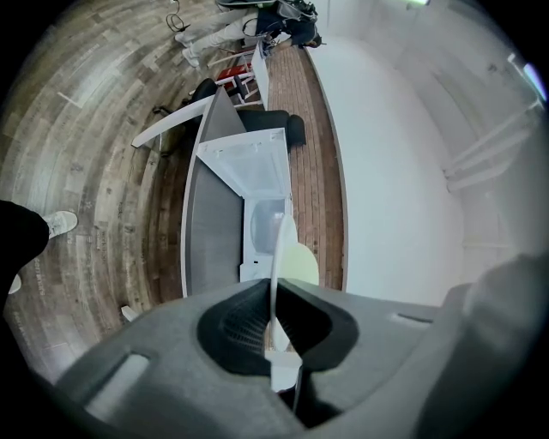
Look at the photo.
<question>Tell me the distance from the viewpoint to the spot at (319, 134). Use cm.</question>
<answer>116.1 cm</answer>
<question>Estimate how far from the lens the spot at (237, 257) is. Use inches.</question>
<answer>23.5 in</answer>
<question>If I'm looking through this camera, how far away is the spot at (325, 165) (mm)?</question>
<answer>1113 mm</answer>
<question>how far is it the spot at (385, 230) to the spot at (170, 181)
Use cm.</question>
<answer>182.6 cm</answer>
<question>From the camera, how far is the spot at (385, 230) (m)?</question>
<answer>0.847 m</answer>
